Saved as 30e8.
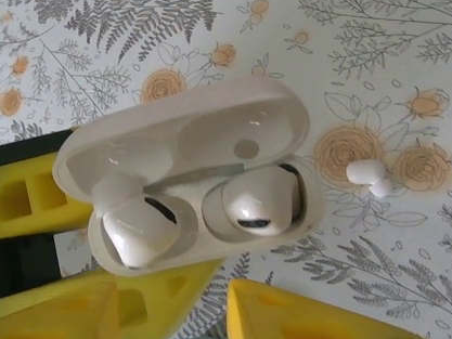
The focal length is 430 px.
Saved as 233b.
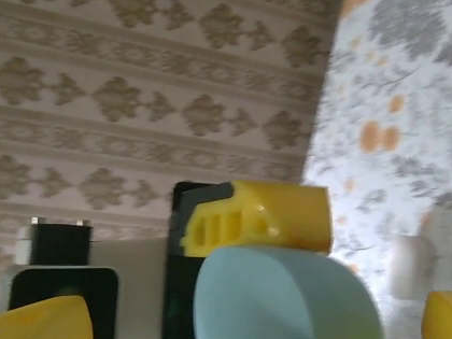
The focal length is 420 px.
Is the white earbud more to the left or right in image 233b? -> right
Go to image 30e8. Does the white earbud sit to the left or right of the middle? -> left
